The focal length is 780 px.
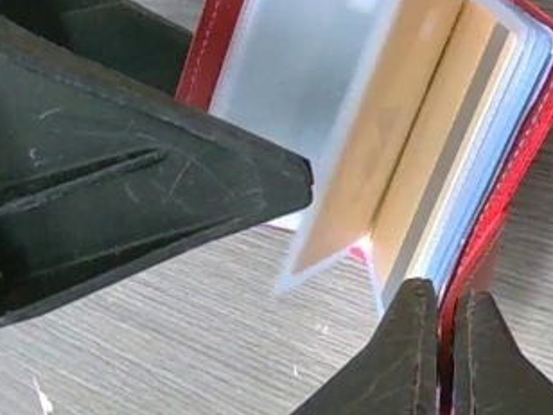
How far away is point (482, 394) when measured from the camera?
8.7 cm

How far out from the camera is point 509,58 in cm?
16.6

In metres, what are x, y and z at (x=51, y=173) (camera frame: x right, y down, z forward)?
(-0.047, -0.007, 0.186)

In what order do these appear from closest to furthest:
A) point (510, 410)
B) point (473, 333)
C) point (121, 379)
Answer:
point (510, 410) → point (473, 333) → point (121, 379)

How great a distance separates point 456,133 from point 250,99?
6.2cm

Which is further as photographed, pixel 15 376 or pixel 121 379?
pixel 15 376

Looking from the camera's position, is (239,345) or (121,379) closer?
(239,345)

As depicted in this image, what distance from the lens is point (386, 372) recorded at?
0.10 m

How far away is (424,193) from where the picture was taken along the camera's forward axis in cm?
19.3

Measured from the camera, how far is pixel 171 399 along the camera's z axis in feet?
1.15

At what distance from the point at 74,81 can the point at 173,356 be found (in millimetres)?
192

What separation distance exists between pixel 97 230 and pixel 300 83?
0.06 m

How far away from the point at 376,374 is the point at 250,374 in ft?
0.74

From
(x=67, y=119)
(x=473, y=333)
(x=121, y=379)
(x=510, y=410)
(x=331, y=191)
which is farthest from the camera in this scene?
(x=121, y=379)

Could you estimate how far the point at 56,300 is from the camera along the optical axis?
0.609 ft

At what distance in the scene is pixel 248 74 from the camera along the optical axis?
0.22m

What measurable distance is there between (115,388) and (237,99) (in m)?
0.20

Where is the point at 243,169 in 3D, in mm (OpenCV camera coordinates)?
(-7, -9, 189)

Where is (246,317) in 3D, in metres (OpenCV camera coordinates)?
(-0.010, 0.043, 0.315)

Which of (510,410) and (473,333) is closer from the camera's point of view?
(510,410)

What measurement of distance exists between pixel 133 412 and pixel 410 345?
11.13 inches

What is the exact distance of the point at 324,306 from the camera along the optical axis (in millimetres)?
288

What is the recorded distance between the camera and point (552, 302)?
0.23 m
